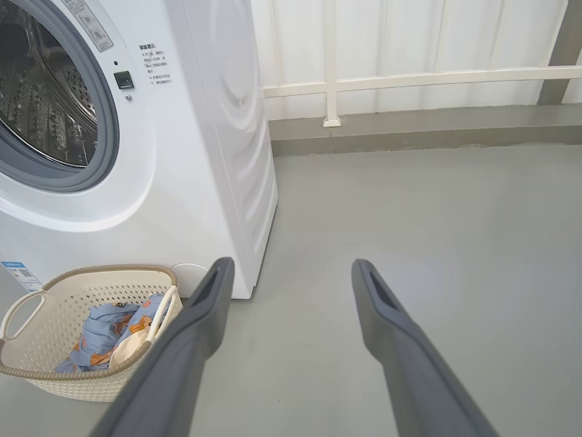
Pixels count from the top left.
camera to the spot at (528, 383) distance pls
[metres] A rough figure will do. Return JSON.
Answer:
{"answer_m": 0.44}
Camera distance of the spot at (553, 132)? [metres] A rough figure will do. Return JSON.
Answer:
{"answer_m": 1.03}
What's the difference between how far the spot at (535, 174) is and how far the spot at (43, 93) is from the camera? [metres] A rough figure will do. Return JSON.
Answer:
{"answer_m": 0.32}
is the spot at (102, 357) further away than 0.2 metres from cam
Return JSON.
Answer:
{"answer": true}
